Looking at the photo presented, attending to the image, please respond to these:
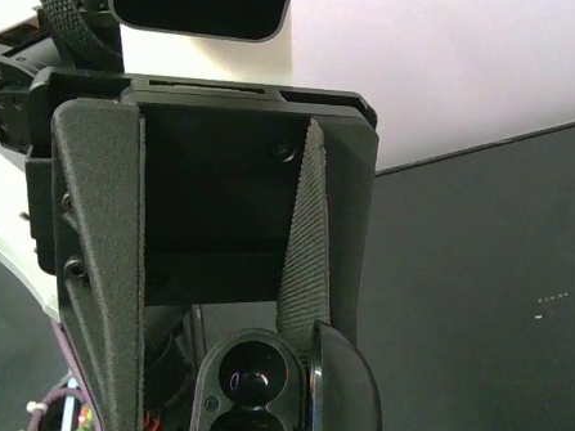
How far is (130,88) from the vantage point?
0.495 ft

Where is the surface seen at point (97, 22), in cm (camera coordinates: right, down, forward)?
(-6.0, -6.1, 17.9)

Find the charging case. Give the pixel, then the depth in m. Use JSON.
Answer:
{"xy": [242, 417], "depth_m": 0.111}

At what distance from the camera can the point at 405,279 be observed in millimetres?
568

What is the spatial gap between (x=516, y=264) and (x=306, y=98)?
0.46 m

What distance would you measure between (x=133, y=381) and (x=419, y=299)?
46.3 cm

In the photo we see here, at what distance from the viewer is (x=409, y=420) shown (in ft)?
1.48

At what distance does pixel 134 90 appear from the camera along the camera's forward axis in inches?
5.80

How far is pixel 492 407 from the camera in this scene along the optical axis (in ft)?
1.47

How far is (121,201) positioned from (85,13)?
8.3 centimetres

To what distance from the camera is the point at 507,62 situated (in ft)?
2.43

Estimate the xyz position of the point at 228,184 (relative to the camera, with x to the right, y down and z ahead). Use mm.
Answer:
(-16, -9, 154)

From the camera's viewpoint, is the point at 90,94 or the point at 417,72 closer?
the point at 90,94

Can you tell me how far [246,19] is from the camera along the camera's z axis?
0.13 metres

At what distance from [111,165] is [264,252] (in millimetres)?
53

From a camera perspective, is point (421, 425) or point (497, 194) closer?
point (421, 425)

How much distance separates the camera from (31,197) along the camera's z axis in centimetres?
16.0

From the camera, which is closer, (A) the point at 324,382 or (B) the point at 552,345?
(A) the point at 324,382
